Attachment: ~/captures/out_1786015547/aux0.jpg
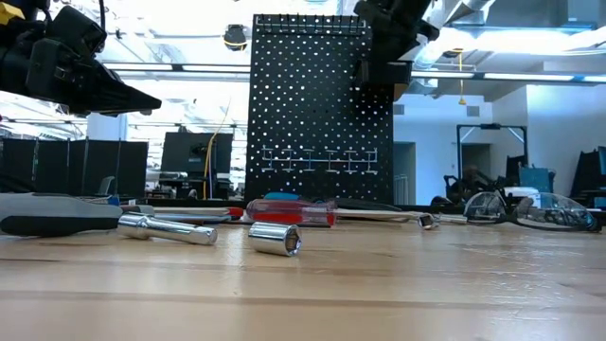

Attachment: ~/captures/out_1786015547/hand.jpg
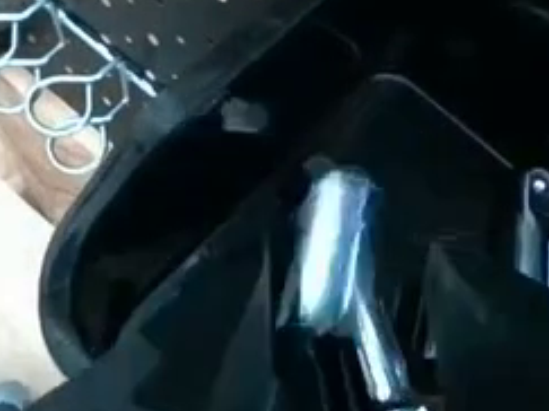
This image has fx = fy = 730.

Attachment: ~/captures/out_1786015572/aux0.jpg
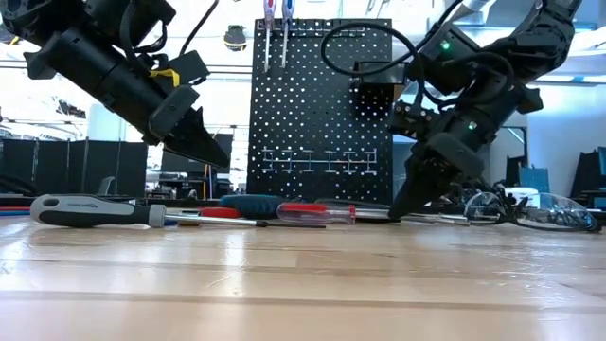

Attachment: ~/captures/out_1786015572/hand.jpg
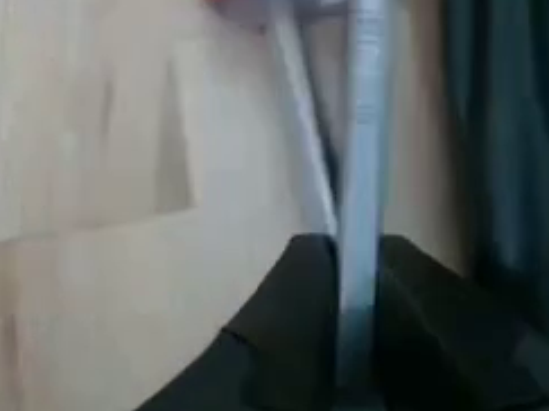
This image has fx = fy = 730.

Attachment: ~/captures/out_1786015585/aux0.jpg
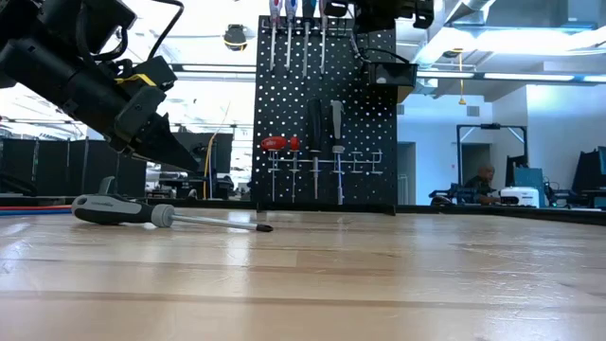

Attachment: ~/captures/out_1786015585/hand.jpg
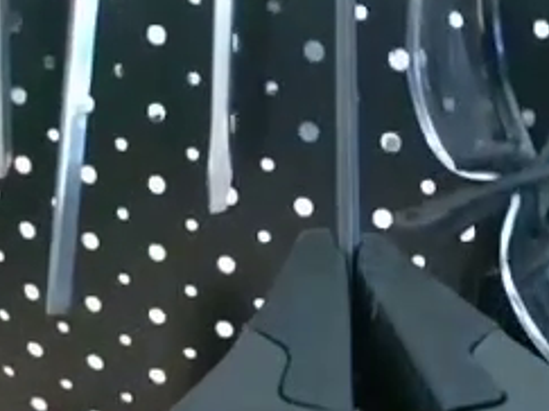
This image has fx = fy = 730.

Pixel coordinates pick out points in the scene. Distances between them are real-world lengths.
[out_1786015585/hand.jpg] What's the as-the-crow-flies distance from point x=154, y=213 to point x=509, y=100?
12.7 centimetres
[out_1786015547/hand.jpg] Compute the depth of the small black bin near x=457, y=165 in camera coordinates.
16.3 centimetres
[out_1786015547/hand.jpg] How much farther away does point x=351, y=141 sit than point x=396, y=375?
5.7 centimetres
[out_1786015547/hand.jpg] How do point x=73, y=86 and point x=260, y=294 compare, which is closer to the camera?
point x=260, y=294
